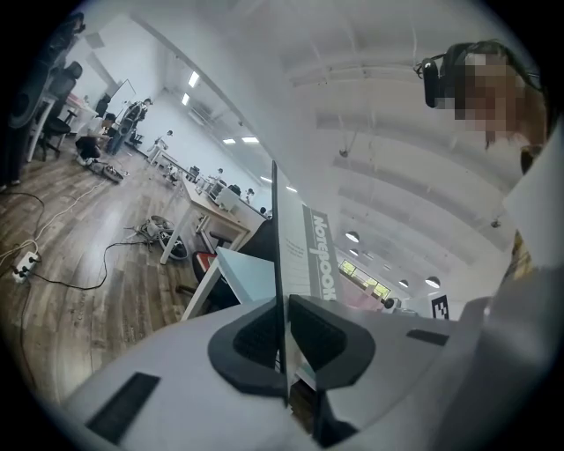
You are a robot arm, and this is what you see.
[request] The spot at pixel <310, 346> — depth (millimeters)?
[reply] About 75 millimeters
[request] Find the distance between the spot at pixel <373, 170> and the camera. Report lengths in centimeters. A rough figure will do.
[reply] About 301 centimeters
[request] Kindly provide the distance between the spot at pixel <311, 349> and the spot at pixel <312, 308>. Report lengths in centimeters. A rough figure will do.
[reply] About 3 centimeters
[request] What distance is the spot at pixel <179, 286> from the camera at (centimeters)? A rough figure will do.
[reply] About 93 centimeters
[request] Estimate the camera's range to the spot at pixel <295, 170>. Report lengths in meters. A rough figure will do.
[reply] About 3.30 meters
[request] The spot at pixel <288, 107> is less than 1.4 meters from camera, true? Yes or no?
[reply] No
